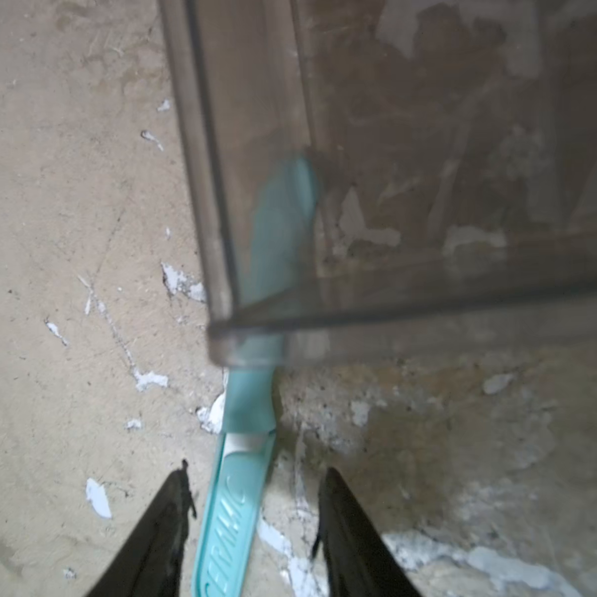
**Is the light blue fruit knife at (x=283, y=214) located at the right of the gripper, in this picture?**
Yes.

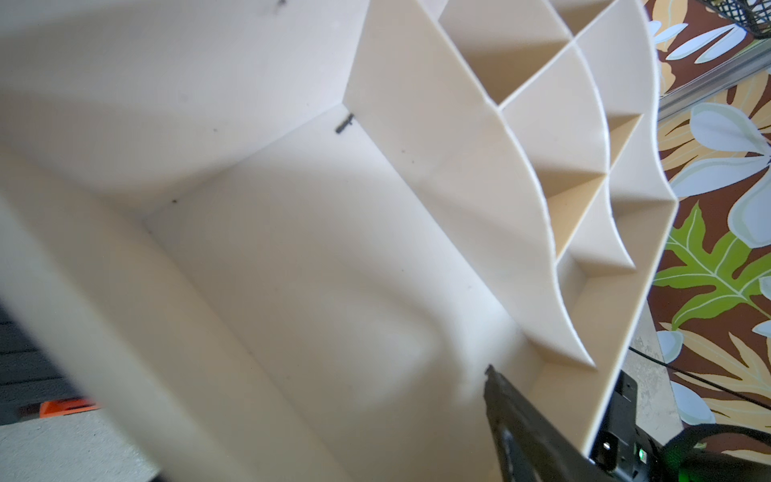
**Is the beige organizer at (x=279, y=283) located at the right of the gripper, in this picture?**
No.

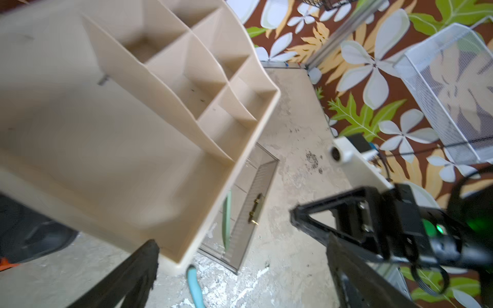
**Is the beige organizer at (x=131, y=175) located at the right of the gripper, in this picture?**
No.

